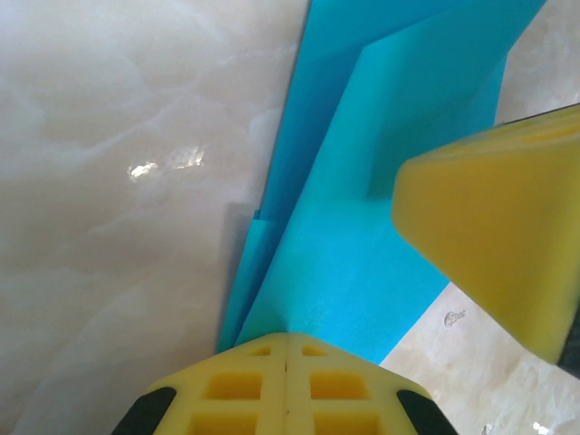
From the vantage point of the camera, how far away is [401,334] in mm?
120

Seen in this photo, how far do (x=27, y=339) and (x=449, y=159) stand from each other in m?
0.084

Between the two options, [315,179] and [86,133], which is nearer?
[86,133]

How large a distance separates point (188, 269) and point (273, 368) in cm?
2.8

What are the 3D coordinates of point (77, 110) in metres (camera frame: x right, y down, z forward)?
(-0.038, -0.020, 0.064)

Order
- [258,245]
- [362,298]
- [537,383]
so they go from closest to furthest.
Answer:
[258,245], [362,298], [537,383]

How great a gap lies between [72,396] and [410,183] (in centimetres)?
8.1

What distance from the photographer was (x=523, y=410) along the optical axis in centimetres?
18.5

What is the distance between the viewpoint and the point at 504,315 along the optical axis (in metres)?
0.055

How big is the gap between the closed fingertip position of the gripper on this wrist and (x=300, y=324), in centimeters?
0.7

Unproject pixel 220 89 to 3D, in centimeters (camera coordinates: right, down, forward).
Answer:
(-1.4, -2.9, 7.8)

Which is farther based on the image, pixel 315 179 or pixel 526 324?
pixel 315 179

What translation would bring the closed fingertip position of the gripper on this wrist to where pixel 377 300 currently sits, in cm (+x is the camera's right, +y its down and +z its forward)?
(2.8, -0.9, 1.7)

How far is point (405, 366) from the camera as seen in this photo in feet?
0.413

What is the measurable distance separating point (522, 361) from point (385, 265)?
0.124 metres

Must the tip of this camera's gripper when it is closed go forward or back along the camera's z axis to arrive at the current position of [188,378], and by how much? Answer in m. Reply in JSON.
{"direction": "back", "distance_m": 0.027}

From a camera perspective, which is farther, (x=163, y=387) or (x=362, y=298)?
(x=362, y=298)

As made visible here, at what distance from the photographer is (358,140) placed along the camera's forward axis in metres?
0.099

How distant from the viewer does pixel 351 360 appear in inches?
2.93

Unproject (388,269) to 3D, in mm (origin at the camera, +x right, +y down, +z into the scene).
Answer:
(33, 15, 112)

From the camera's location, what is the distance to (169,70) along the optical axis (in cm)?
7.2

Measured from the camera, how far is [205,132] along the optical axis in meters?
0.078

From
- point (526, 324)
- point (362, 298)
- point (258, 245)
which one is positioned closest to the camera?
point (526, 324)

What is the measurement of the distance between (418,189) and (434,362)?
0.299 ft

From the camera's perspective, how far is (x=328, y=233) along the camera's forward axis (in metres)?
0.097

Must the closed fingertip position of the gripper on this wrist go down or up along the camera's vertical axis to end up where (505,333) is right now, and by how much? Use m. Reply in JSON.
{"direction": "down", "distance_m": 0.019}

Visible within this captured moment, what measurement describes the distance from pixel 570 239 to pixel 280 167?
5.9 cm
